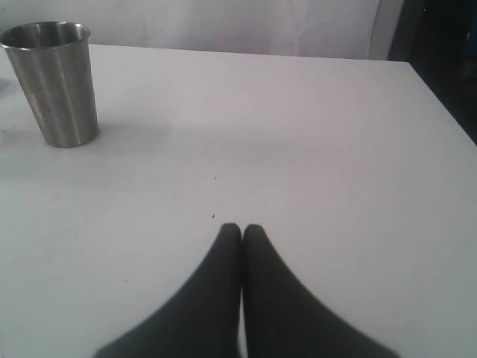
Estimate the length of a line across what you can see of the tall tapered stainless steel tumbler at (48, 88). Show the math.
Real size ≈ 13.5 cm
Opposite edges: (43, 22), (54, 145)
Size in the image = √((54 − 43)² + (145 − 22)²) = 123 px
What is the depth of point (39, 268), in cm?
29.3
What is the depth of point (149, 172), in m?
0.399
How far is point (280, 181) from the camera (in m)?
0.394
